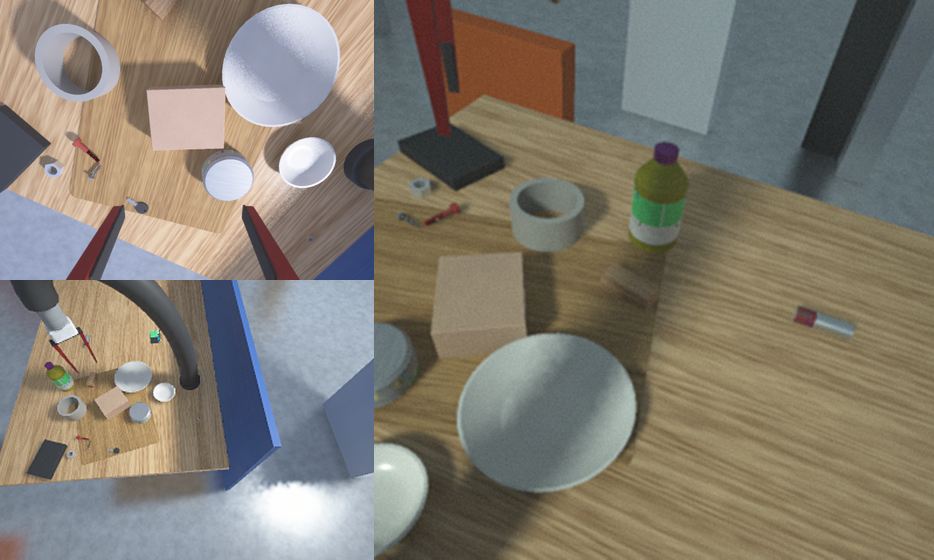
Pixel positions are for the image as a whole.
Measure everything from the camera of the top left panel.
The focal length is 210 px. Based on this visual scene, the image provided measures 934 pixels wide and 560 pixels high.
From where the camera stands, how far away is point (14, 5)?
29.3 centimetres

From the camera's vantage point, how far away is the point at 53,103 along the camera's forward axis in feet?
1.111

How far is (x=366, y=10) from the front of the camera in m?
0.297

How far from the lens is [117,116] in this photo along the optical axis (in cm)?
34.4

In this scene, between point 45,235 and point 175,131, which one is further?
point 45,235

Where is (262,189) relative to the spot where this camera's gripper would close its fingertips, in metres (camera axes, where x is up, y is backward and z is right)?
(-0.055, -0.284, 0.142)

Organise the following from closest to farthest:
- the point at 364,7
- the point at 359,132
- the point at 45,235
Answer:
1. the point at 364,7
2. the point at 359,132
3. the point at 45,235

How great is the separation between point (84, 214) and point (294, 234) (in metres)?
0.422

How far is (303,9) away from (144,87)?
24.1cm

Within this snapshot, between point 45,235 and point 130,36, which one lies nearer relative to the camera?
point 130,36

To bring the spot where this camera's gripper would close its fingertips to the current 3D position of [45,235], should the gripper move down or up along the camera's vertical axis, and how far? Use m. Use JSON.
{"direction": "down", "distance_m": 0.523}

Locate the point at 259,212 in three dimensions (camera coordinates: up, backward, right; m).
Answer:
(-0.141, -0.410, 0.141)

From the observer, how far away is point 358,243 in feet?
1.622

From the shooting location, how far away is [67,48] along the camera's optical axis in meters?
0.311

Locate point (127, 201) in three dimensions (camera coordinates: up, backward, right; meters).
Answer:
(-0.118, -0.399, -0.112)

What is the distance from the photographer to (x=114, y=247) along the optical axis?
1.268 meters

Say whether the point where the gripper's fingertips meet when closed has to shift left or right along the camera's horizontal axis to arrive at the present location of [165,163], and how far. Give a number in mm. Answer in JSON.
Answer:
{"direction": "left", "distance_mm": 37}

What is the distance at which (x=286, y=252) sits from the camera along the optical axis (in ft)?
1.462

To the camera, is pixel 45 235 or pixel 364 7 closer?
pixel 364 7

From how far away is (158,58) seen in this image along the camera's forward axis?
315mm

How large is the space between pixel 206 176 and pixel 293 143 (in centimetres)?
15.0

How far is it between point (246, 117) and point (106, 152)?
9.54 inches

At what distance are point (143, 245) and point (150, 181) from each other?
15.5 cm

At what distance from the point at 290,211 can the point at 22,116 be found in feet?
1.667

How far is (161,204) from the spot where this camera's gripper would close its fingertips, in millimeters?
308

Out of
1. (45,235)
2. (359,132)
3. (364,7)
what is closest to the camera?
(364,7)

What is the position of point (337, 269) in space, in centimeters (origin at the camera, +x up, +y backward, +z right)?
(-31.1, -50.6, 36.1)
